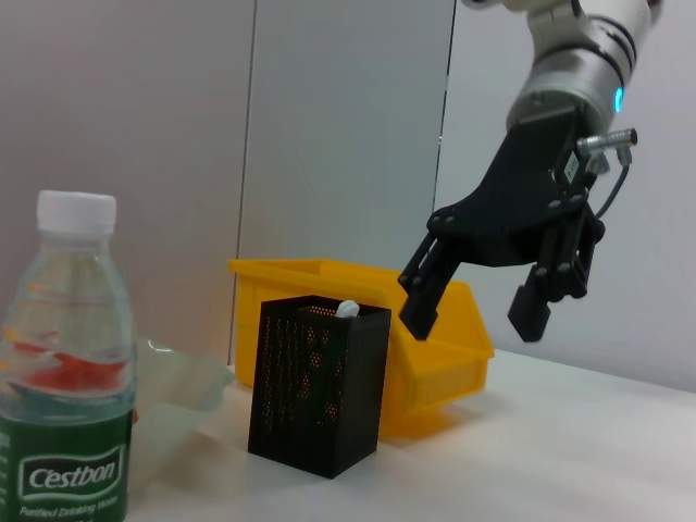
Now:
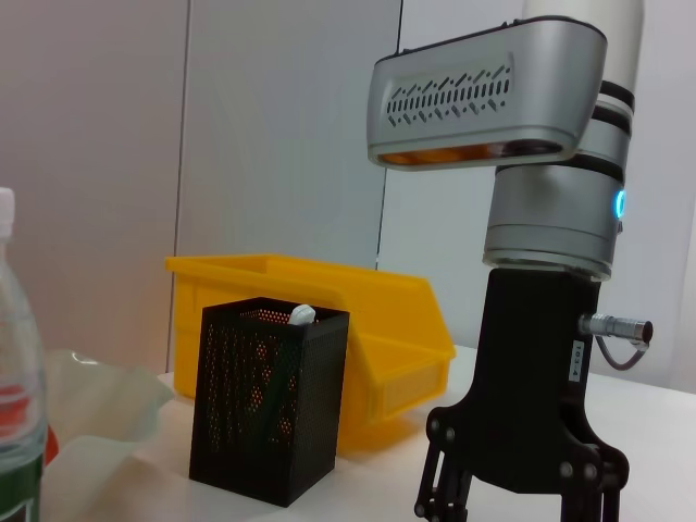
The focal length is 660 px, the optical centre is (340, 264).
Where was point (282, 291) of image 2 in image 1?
[332, 291]
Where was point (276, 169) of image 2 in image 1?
[331, 180]
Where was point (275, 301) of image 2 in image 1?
[325, 299]
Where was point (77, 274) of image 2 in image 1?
[153, 273]
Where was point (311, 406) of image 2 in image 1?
[355, 390]
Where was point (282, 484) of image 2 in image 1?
[328, 458]
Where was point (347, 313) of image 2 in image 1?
[389, 310]
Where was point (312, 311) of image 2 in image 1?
[356, 306]
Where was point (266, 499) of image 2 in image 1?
[314, 471]
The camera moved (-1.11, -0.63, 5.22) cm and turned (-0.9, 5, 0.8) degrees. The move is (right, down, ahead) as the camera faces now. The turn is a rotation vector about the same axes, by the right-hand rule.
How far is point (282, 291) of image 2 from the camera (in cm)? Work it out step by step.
Match in image 1: (332, 291)
Lens distortion: small
With the camera's turn undone = (332, 291) rotated by (0.9, -5, -0.8) degrees = (275, 281)
Disparity in y = 281 - 291 = -10 px
Pixels from centre = 281 - 264 = 17 px
Depth = (focal length · move down - pixels from centre · move ahead) / disparity = (660 · (-0.63) - 17 · 5.22) / (-10) = (-415.8 - 88.74) / (-10) = -504.54 / (-10) = 50.5 cm
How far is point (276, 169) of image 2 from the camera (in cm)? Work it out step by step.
Match in image 1: (331, 180)
Lens distortion: small
With the camera's turn undone = (331, 180) rotated by (0.9, -5, -0.8) degrees = (272, 170)
Disparity in x = 272 - 276 = -4 px, too small to triangulate
Estimated depth ≈ 75.6 cm
